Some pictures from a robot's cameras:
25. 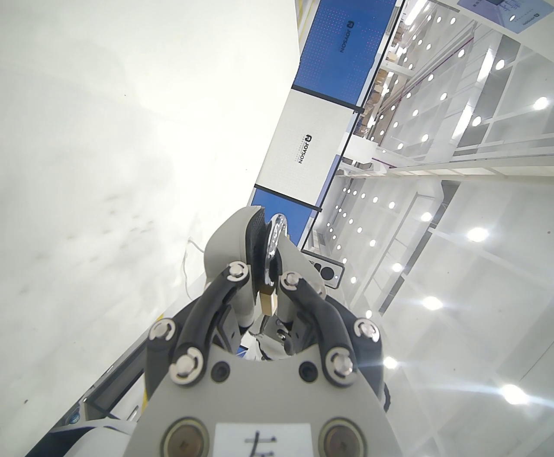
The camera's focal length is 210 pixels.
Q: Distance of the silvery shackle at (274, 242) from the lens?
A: About 0.12 metres.
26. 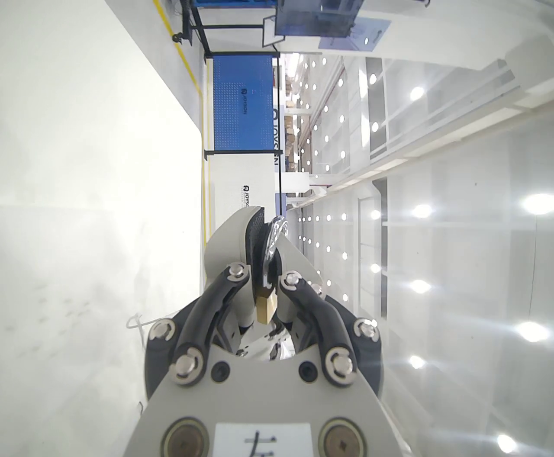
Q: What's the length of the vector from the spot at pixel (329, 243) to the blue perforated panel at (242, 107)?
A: About 5.69 metres.
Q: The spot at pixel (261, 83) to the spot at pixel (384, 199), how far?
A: About 4.24 metres.
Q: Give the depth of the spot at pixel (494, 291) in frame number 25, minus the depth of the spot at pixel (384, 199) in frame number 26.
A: -2.05 metres.
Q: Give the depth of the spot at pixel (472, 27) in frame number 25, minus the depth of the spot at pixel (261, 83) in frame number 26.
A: 1.28 metres.
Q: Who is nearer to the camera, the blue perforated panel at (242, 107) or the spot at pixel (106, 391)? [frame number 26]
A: The spot at pixel (106, 391).
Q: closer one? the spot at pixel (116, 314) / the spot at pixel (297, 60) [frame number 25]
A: The spot at pixel (116, 314).
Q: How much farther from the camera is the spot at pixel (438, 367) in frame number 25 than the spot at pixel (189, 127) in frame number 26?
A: 3.16 metres.
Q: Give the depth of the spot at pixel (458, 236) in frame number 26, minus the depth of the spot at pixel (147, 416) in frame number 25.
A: 3.65 metres.
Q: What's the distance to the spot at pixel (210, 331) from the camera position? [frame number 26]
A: About 0.07 metres.
